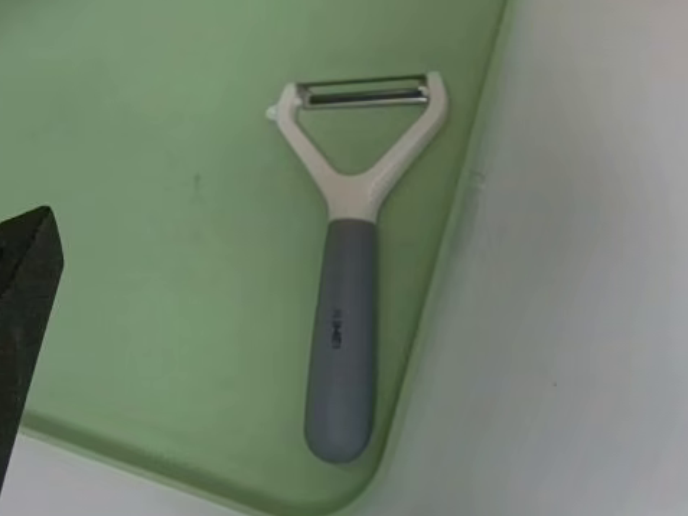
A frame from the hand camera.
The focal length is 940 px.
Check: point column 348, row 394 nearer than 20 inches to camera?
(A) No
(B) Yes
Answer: B
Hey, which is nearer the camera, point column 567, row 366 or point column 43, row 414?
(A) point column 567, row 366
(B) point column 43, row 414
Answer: A
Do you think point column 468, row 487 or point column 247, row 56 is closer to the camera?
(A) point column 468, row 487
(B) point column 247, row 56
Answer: A
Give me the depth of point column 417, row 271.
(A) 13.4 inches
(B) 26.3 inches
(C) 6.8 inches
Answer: A
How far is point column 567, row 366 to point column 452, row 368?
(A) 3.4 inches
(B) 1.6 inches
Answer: B
